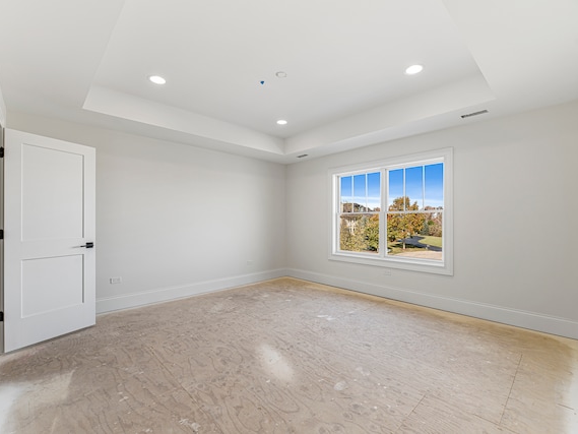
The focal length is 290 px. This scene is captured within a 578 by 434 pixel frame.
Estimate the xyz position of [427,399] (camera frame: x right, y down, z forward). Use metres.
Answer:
(0.99, 1.31, 2.07)

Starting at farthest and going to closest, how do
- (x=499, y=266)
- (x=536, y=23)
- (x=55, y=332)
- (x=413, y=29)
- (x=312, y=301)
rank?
(x=312, y=301) → (x=499, y=266) → (x=55, y=332) → (x=413, y=29) → (x=536, y=23)

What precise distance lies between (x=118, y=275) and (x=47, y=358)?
5.13 ft

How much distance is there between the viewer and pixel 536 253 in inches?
134

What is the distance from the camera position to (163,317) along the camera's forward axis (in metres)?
3.80

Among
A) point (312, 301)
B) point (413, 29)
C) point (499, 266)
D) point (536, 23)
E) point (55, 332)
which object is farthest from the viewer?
point (312, 301)

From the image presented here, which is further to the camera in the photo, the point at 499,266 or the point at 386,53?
the point at 499,266

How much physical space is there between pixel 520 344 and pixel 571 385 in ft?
2.54

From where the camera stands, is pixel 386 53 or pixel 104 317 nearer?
pixel 386 53

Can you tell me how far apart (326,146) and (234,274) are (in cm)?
295

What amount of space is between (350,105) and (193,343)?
3.61m

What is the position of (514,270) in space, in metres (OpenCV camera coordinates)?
(2.76, 0.66, 3.55)

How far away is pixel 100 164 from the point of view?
13.2 feet

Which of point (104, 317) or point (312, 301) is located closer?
point (104, 317)

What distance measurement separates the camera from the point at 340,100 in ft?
12.8

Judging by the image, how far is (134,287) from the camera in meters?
4.31

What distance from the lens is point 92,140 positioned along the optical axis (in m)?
3.96

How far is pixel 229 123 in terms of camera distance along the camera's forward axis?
476cm

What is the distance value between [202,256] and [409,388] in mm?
3848

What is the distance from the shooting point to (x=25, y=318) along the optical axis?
2.89m

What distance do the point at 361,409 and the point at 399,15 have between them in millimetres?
2946

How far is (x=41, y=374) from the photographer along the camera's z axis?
7.87ft

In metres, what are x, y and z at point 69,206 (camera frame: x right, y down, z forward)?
(-2.48, -0.12, 3.25)
